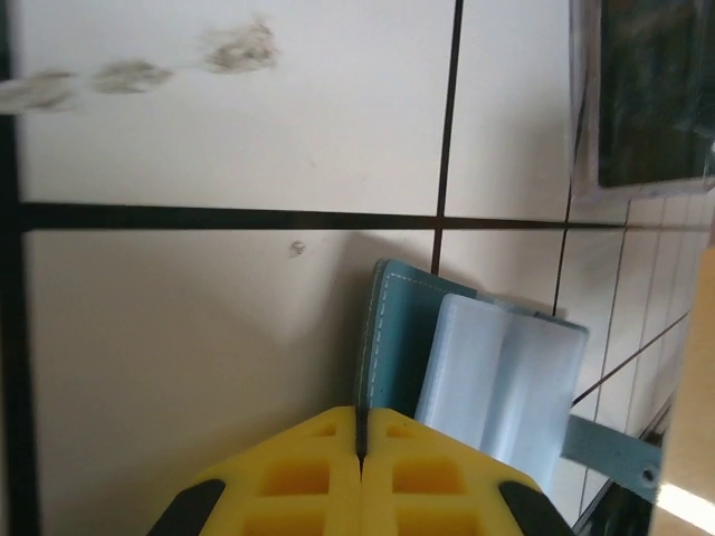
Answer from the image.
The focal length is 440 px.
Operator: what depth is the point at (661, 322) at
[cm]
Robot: 40
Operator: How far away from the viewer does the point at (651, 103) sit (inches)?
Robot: 7
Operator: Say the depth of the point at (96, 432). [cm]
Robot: 7
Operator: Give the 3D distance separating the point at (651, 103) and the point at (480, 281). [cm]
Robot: 10
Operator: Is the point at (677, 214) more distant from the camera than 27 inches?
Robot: No.
